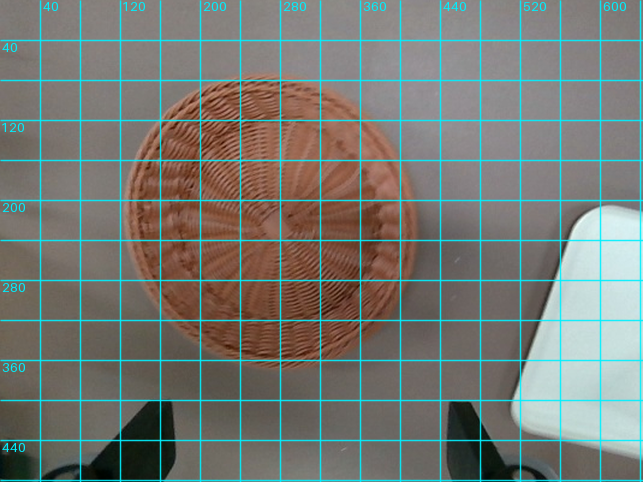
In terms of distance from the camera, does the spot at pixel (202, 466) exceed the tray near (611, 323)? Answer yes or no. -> Yes
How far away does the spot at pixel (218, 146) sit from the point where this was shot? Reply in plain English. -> The spot at pixel (218, 146) sits about 0.497 m away.
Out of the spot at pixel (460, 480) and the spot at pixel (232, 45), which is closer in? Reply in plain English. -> The spot at pixel (460, 480) is nearer.
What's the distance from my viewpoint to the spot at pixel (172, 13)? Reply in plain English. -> It's roughly 0.489 m from the lens.
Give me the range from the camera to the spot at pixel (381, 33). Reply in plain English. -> Roughly 0.459 m.
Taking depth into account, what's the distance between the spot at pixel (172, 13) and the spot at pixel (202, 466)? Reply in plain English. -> roughly 0.539 m
